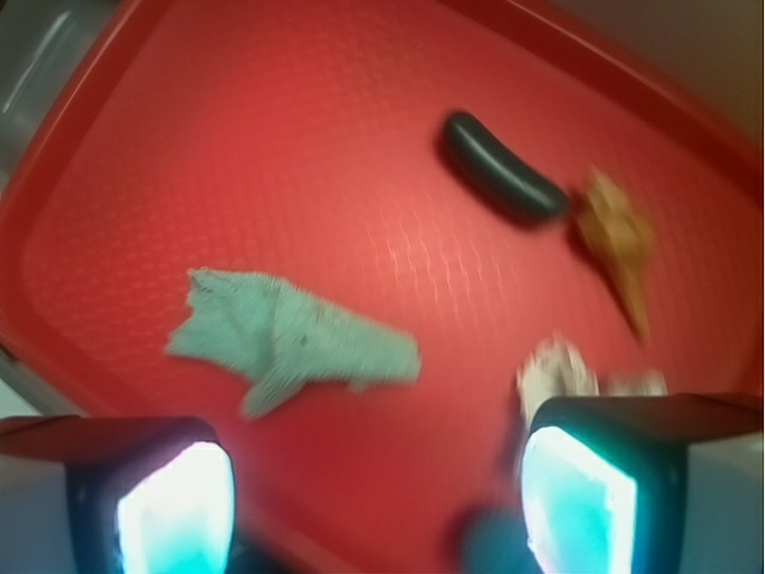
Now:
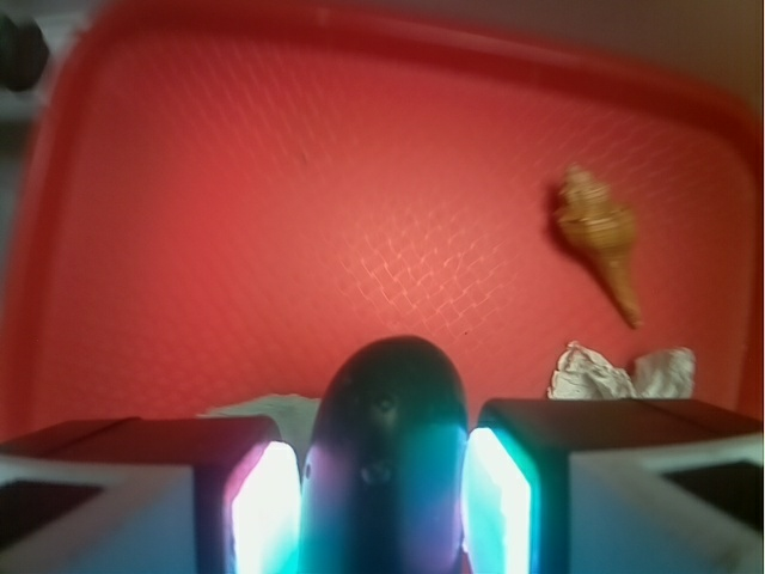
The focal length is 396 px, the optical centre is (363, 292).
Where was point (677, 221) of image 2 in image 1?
[689, 265]
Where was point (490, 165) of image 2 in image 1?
[533, 153]
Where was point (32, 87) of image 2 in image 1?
out of view
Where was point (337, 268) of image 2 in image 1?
[361, 196]
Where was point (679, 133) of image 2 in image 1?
[717, 186]
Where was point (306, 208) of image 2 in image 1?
[351, 134]
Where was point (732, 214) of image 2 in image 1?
[743, 278]
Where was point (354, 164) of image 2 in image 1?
[409, 109]
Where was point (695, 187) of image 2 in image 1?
[716, 240]
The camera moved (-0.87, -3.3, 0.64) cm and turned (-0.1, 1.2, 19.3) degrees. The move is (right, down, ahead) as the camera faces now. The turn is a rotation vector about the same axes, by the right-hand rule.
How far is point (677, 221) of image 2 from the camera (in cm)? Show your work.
In image 1: (689, 265)
Lens distortion: too large to triangulate
Depth by eye: about 18.9 cm
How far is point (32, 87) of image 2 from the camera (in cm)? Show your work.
In image 1: out of view, so can't triangulate
Depth by eye: about 20.4 cm
